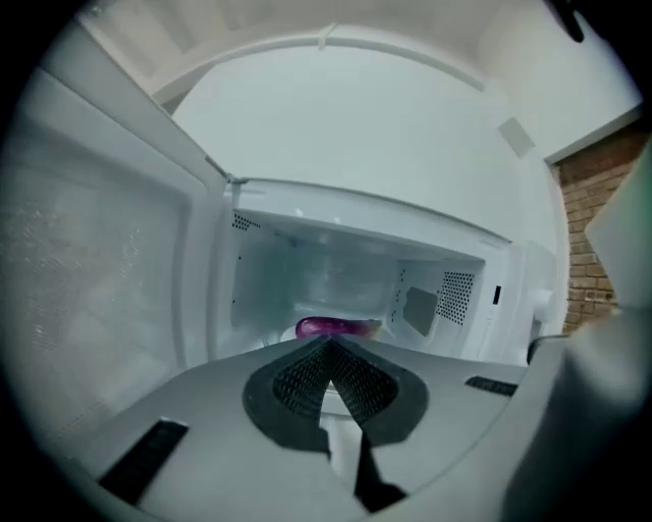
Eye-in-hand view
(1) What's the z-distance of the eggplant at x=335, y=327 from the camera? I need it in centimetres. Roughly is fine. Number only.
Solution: 18
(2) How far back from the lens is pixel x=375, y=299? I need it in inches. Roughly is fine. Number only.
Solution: 15
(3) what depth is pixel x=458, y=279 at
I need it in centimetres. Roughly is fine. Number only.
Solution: 17
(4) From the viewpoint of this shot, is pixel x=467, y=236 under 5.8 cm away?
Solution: Nope
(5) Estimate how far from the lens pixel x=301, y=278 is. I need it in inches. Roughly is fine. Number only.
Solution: 15
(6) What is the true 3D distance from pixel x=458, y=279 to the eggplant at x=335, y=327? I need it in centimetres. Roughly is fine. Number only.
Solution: 18
